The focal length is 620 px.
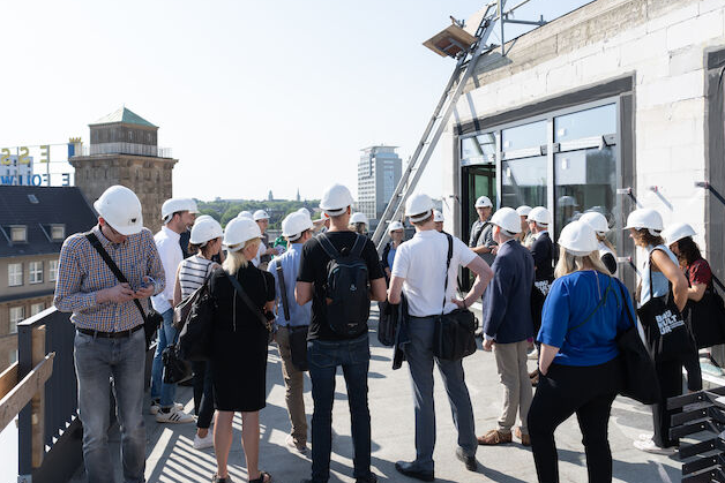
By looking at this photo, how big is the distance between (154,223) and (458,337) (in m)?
76.3

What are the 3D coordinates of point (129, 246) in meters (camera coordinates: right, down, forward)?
(-1.41, 0.03, 3.74)

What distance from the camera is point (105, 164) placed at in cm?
7563

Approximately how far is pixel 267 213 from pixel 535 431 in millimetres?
5434

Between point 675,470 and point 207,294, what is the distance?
11.6 feet

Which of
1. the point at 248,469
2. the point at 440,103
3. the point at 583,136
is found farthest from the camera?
the point at 440,103

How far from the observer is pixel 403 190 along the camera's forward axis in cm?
1297

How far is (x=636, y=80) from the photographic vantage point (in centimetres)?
735

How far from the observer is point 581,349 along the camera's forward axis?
3496 millimetres

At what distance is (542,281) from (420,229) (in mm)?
2120

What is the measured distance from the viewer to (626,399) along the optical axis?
6.17 metres

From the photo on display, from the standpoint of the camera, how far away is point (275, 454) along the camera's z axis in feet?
16.1

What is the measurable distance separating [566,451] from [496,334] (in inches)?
41.8

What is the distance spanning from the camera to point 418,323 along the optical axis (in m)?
4.35

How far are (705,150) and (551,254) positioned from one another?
1.98 m

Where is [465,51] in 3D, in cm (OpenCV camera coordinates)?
(195, -359, 1178)

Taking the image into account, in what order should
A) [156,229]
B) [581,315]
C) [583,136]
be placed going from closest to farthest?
[581,315], [583,136], [156,229]

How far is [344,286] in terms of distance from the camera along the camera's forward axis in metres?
3.83

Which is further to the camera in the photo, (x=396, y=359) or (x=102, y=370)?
(x=396, y=359)

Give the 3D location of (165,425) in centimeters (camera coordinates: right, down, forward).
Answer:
(-180, 169, 562)

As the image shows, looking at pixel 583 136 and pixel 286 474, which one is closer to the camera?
pixel 286 474

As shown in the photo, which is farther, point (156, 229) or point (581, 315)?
point (156, 229)

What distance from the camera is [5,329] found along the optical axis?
58.3 m
